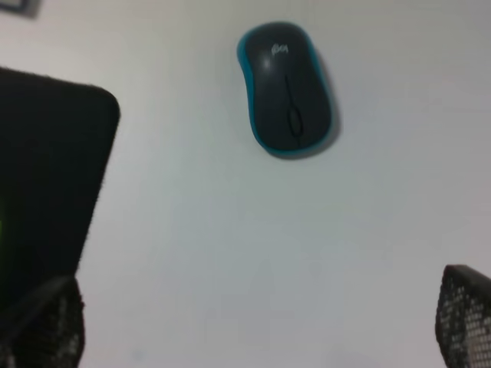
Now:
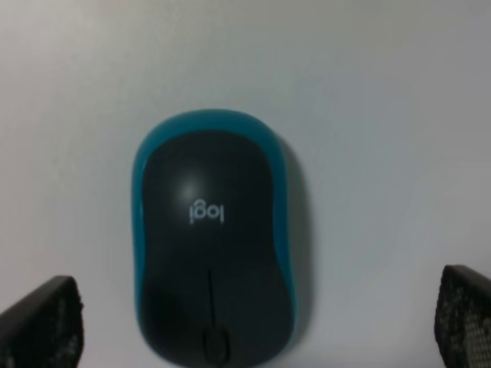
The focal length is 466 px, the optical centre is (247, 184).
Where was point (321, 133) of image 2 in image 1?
[322, 31]
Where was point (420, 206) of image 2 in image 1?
[383, 58]
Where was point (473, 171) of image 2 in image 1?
[405, 36]
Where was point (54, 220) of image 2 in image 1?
[193, 98]
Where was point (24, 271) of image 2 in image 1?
[181, 127]
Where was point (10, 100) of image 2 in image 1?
[163, 43]
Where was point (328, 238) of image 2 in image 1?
[338, 83]
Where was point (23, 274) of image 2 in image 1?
[181, 129]
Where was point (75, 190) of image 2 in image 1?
[202, 81]
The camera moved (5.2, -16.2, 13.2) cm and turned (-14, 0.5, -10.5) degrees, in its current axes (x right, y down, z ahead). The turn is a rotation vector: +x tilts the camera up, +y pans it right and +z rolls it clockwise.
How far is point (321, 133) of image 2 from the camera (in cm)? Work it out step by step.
In image 1: (322, 31)
Lens distortion: small
With the camera's turn undone = (322, 31) rotated by (14, -0.5, 10.5) degrees = (367, -89)
Shift in y = -89 - 133 = -222 px
Pixels from centre = -89 - 184 = -273 px
Depth = (focal length * move down - pixels from centre * move ahead) / shift = (466 * (-16.2) - (-273) * 13.2) / (-222) = (-7549.2 - (-3603.6)) / (-222) = -3945.6 / (-222) = 17.8 cm
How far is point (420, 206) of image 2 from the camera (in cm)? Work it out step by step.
In image 1: (383, 58)
Lens distortion: small
With the camera's turn undone = (383, 58) rotated by (14, -0.5, 10.5) degrees = (425, -44)
Shift in y = -44 - 206 = -250 px
Pixels from centre = -44 - 184 = -228 px
Depth = (focal length * move down - pixels from centre * move ahead) / shift = (466 * (-16.2) - (-228) * 13.2) / (-250) = (-7549.2 - (-3009.6)) / (-250) = -4539.6 / (-250) = 18.2 cm
